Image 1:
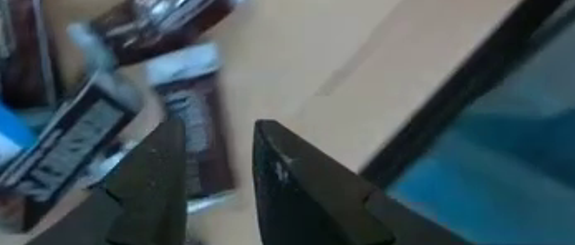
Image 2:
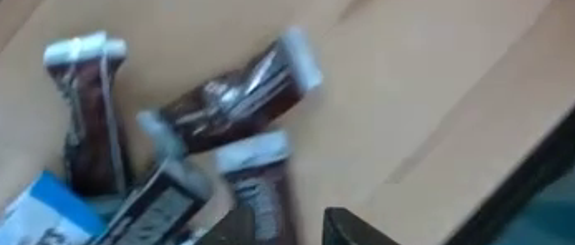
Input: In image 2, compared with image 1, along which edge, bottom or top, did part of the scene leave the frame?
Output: bottom
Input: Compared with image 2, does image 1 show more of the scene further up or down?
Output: down
